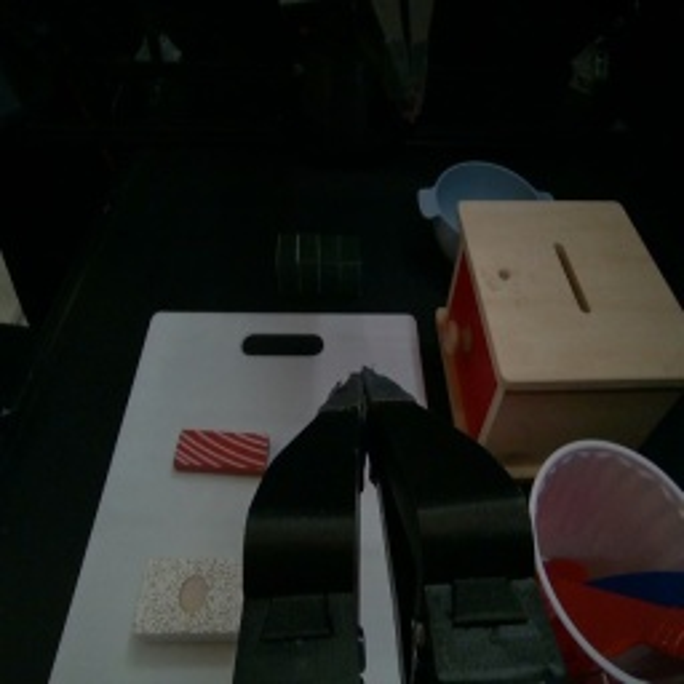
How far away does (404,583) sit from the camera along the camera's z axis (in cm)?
10.4

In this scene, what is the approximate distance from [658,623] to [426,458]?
18.9 cm

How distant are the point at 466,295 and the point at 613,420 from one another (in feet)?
0.434

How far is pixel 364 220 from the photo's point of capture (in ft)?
1.753

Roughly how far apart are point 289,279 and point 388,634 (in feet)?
0.863

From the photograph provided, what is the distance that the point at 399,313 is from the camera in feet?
1.466

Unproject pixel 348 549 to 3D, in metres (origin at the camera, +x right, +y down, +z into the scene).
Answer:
(0.001, 0.026, 0.071)

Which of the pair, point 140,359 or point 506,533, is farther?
point 140,359

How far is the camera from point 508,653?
65 millimetres

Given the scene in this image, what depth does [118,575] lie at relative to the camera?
11.61 inches

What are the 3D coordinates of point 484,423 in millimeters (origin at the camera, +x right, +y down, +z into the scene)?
(109, 48, 324)

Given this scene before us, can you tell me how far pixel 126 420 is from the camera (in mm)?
362

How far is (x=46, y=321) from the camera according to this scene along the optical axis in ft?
1.377

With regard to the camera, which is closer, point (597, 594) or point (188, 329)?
point (597, 594)

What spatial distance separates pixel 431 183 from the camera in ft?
1.924

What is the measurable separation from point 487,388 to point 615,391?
8.5cm

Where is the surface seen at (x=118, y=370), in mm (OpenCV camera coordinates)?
(-212, 21, 392)

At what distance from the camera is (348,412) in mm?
110

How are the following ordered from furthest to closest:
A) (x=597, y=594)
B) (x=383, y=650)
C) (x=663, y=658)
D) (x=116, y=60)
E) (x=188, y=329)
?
(x=116, y=60), (x=188, y=329), (x=383, y=650), (x=597, y=594), (x=663, y=658)

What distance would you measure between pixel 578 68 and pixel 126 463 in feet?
2.677

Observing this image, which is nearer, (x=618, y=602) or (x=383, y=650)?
(x=618, y=602)

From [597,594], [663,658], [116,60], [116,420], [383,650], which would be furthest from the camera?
[116,60]

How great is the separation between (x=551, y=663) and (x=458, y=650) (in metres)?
0.014
